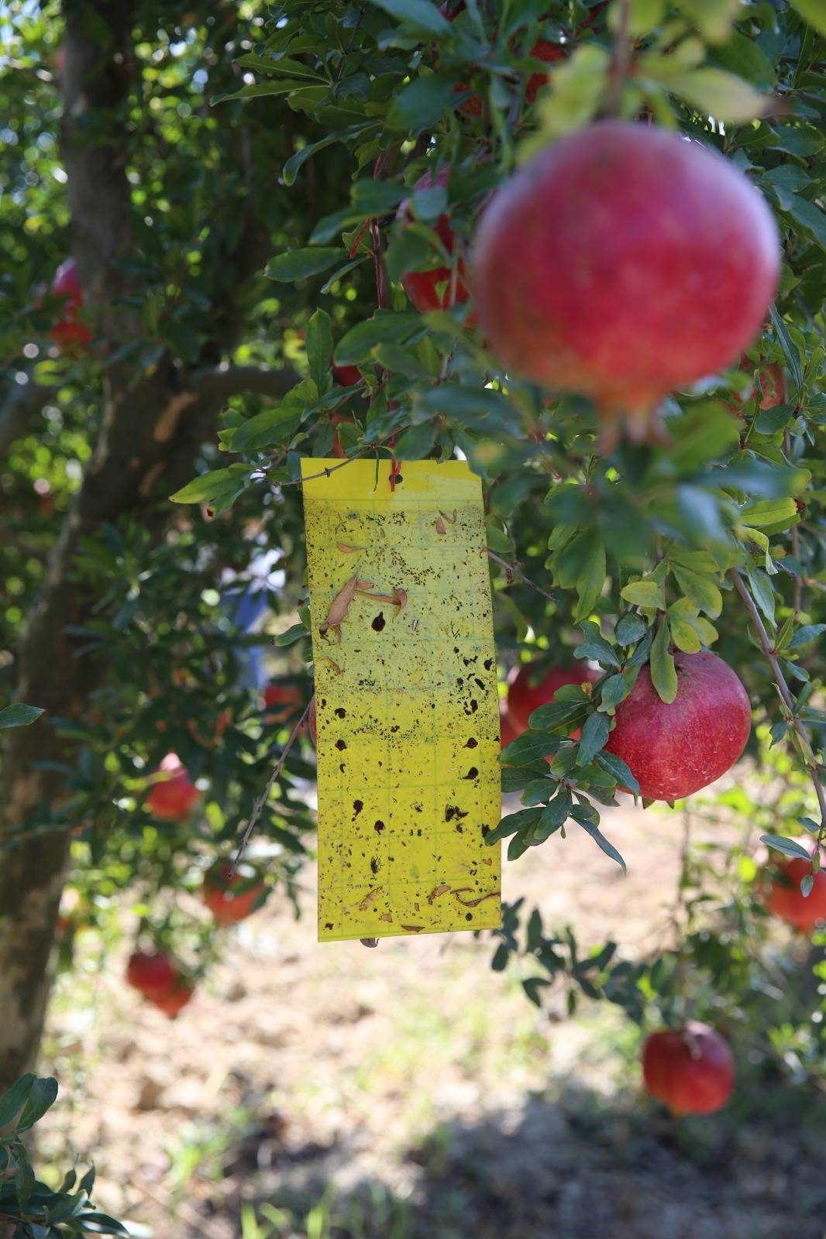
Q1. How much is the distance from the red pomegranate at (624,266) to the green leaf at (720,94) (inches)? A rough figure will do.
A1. 3

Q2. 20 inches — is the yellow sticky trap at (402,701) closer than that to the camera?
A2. no

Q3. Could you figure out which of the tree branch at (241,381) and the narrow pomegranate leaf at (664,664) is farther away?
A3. tree branch

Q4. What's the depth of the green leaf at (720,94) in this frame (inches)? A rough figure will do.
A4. 23

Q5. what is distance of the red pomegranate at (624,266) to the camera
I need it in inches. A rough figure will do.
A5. 22

